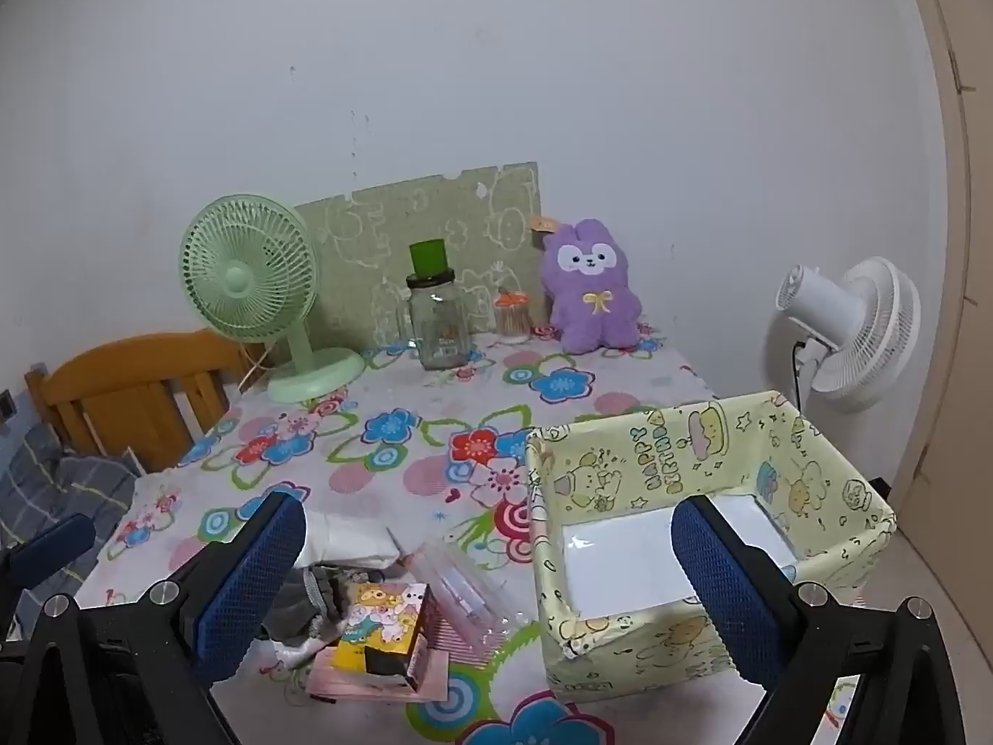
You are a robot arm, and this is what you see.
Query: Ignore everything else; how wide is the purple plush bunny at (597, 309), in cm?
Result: approximately 11.7 cm
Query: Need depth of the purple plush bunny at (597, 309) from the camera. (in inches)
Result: approximately 24.2 in
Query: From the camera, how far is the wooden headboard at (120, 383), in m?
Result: approximately 0.797 m
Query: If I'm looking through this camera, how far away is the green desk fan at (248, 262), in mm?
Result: approximately 506 mm
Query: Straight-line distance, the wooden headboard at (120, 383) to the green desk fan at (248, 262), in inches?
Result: approximately 26.0 in
